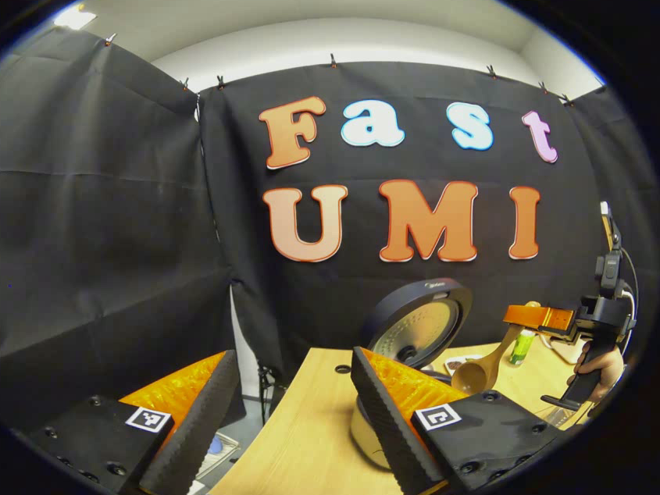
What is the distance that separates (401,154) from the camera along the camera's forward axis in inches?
31.23

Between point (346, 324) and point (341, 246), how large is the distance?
339mm

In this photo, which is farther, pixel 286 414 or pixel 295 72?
pixel 295 72

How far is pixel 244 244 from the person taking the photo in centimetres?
99.2

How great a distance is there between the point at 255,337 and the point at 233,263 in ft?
1.35

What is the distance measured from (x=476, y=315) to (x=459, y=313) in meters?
0.52

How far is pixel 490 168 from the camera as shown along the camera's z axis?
0.72 meters

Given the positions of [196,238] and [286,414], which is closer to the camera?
[286,414]

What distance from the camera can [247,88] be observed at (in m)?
0.88

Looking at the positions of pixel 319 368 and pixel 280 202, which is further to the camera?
pixel 280 202

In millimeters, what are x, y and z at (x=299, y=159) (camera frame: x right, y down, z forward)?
(-105, -371, 872)

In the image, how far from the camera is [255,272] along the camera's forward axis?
102.0 centimetres

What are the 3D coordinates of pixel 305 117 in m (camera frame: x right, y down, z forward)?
(-0.075, -0.572, 0.847)

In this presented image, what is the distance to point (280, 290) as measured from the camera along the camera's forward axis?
1.02m

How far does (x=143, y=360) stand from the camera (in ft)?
1.55

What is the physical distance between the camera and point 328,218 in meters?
0.87

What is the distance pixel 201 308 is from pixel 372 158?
0.86 m
